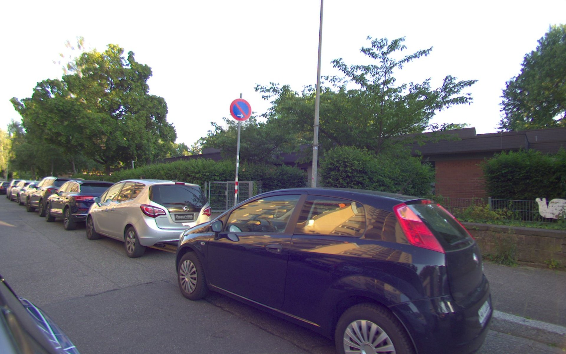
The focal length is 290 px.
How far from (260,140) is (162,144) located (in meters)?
15.0

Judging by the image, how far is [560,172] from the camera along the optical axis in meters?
10.6

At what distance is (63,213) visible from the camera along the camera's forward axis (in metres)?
9.34

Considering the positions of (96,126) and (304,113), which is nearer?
(304,113)

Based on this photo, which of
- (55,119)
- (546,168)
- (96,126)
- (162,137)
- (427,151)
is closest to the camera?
(546,168)

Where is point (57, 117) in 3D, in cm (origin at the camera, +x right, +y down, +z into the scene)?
(-1655, -425, 2203)

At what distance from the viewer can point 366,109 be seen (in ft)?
34.7

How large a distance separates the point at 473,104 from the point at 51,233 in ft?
46.5

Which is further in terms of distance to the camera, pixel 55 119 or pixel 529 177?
pixel 55 119

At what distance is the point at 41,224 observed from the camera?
33.6 feet

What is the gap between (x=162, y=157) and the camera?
2625 centimetres

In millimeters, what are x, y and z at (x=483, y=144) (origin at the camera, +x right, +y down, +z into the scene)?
(9642, -1461, 13839)

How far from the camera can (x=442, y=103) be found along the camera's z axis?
9.73 metres

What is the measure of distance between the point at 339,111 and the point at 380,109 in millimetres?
3490

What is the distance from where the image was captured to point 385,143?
37.4 ft

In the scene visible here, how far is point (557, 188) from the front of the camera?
35.3 ft

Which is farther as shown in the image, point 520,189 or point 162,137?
point 162,137

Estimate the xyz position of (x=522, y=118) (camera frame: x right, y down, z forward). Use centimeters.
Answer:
(3142, -722, 3791)

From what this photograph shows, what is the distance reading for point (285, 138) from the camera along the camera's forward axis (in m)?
16.4

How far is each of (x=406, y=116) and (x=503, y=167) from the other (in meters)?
5.26

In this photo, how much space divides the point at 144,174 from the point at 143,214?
534 inches

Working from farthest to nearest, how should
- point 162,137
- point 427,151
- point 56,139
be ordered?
1. point 162,137
2. point 56,139
3. point 427,151

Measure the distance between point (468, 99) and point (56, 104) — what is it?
83.9 feet
